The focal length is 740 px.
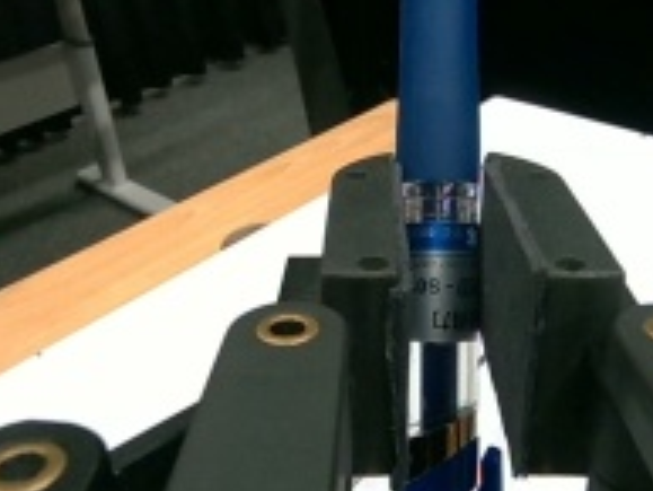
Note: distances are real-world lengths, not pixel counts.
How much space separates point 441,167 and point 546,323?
0.029 meters

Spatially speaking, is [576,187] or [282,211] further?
[282,211]

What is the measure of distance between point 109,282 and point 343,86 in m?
1.132

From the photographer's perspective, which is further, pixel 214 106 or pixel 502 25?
pixel 214 106

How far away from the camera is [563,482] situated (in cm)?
27.1

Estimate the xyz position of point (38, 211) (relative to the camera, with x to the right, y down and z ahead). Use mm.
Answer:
(-720, -85, 1919)

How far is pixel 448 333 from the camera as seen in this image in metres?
0.096

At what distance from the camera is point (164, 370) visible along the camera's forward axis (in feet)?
1.137

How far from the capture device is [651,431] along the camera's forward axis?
0.204 feet

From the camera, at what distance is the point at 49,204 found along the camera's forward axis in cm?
194.9

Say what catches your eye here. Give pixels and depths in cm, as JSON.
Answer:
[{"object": "pen", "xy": [438, 66], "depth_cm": 9.8}]

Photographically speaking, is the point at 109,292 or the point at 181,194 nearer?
the point at 109,292

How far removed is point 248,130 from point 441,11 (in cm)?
218.7

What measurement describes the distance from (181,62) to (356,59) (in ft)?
4.386

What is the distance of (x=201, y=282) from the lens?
1.331 ft

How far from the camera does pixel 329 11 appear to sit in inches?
56.86

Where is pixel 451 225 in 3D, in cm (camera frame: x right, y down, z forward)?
(1.7, -0.3, 9.7)

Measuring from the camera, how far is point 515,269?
0.268 feet
